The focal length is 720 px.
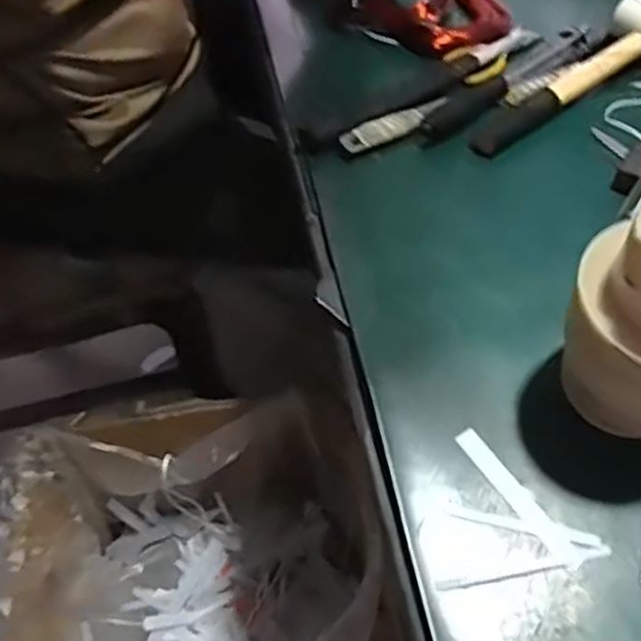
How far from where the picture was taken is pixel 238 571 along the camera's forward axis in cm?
90.6

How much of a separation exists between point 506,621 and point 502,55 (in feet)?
1.814

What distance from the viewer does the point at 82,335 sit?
39.97 inches

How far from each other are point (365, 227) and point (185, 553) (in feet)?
1.661

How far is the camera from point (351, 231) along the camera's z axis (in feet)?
2.059

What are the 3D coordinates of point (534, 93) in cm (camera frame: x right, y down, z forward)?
(20.1, -20.9, 66.9)

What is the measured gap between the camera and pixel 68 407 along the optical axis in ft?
4.050

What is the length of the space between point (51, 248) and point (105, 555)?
0.438m

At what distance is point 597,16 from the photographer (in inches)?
33.57

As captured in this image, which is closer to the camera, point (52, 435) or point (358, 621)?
point (358, 621)

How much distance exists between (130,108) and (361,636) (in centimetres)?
61.9

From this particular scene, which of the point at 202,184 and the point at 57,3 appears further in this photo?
the point at 202,184

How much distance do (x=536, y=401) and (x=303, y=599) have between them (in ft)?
1.739

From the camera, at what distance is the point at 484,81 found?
693 millimetres

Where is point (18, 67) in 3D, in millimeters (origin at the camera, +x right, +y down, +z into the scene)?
(-295, -249, 793)

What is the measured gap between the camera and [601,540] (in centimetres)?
41.9

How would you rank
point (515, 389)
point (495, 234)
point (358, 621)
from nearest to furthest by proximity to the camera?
point (515, 389) → point (495, 234) → point (358, 621)

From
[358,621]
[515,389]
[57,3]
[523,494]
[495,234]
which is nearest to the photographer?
[523,494]

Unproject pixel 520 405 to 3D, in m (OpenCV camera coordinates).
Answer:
(0.140, 0.060, 0.486)

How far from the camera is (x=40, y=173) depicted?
2.733 feet

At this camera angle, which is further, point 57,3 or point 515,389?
point 57,3

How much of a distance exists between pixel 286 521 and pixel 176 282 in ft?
1.116

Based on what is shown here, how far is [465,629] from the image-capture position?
400 millimetres
